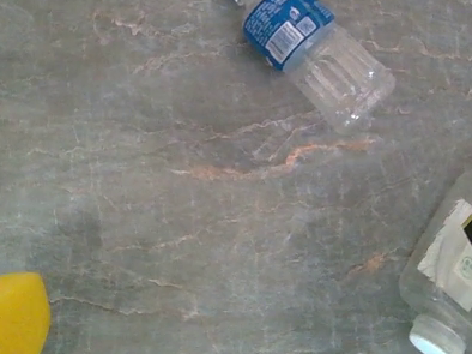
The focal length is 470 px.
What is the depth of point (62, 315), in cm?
30.6
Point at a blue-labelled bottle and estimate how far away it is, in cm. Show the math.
Location: (304, 43)
Edge pixels: (272, 66), (329, 11)
Size in pixels = √((329 − 272)² + (66 − 11)²) = 79 px
Actual size ≈ 6.1 cm
Distance from the camera = focal length × actual size ÷ size in pixels = 470 × 6.1 ÷ 79 = 36.3 cm
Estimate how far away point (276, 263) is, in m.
0.367
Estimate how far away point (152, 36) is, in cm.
37.3
